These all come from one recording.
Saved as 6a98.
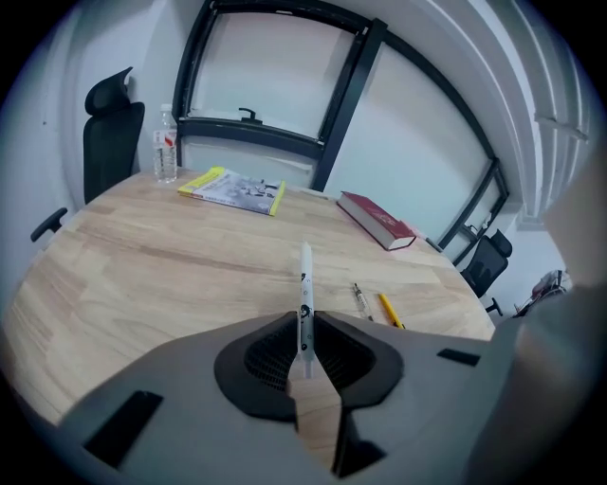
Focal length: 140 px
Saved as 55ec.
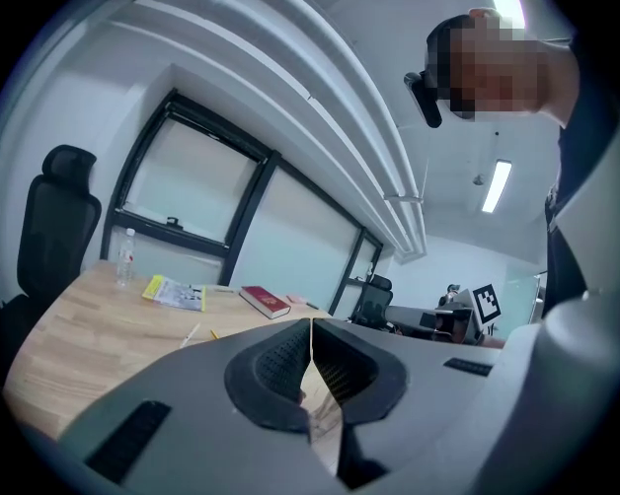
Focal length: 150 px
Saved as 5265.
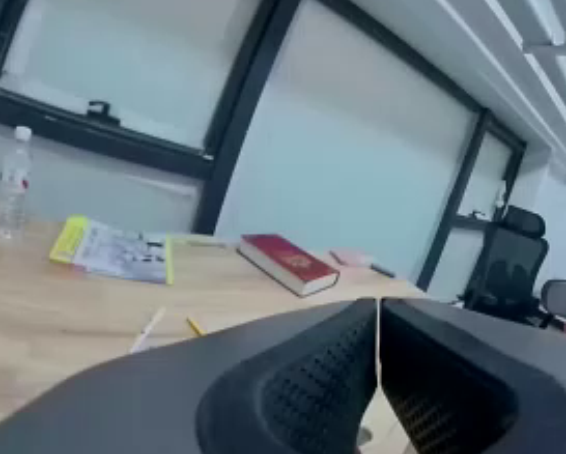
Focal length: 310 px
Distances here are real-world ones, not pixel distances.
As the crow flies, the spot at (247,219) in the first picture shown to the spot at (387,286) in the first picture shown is 328 millimetres.
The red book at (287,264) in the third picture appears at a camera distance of 915 millimetres.
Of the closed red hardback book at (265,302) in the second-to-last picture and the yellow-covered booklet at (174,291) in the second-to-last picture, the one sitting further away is the closed red hardback book.
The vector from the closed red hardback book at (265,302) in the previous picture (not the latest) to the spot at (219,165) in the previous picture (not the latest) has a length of 1007 millimetres.
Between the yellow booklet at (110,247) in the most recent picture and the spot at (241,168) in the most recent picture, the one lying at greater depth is the spot at (241,168) in the most recent picture.
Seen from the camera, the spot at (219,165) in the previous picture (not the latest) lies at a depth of 910 millimetres.
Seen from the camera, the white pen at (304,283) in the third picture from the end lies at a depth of 135 millimetres.
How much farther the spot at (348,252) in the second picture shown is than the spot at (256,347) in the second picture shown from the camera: 2197 millimetres.
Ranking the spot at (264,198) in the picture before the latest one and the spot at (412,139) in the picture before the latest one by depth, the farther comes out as the spot at (412,139) in the picture before the latest one.
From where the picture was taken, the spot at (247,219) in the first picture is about 297 millimetres away.
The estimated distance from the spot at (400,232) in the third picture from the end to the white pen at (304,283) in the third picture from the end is 399 millimetres.
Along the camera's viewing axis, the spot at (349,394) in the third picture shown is 100 millimetres out.
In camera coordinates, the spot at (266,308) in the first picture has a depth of 167 millimetres.
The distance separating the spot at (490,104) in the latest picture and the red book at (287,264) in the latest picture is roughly 1886 millimetres.
